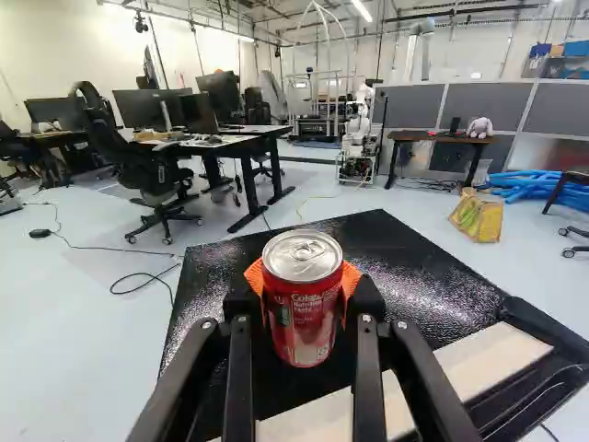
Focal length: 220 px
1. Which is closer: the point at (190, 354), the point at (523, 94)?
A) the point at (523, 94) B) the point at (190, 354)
B
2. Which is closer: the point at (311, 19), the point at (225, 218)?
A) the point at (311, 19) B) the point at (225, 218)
B
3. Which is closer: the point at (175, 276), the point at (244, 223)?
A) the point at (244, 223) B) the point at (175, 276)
B
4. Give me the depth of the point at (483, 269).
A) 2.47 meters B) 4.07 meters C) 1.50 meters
C
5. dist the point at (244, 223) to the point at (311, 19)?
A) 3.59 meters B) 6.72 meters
B
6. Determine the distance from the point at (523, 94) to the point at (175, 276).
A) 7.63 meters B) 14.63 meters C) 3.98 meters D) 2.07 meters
C
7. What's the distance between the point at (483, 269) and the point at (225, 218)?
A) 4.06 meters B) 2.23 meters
B
